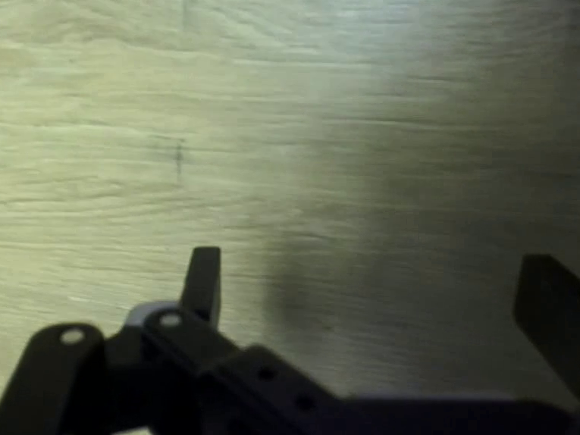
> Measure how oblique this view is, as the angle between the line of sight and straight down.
about 22°
